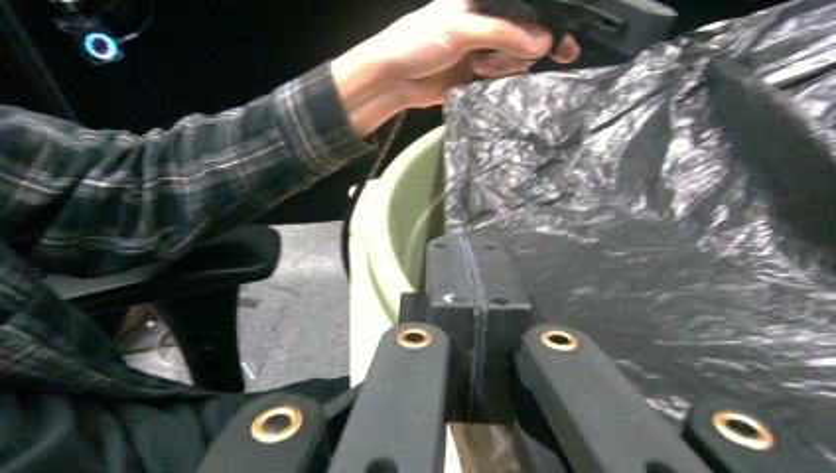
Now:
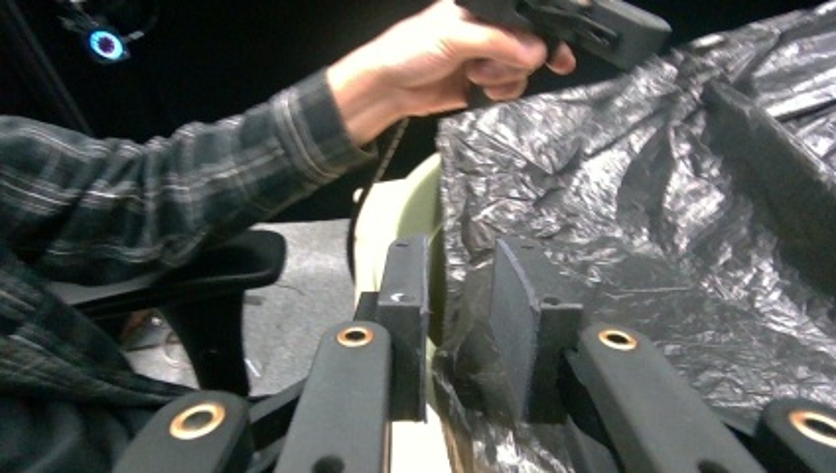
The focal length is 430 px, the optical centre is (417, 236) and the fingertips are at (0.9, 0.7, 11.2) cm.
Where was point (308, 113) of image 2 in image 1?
[310, 104]
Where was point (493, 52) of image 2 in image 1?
[499, 42]
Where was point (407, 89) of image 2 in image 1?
[410, 81]
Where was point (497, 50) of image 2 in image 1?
[503, 40]
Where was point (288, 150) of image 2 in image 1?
[290, 141]
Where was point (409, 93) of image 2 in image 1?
[412, 85]
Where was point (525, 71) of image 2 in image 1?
[529, 62]
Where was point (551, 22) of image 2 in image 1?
[557, 12]
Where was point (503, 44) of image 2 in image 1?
[509, 34]
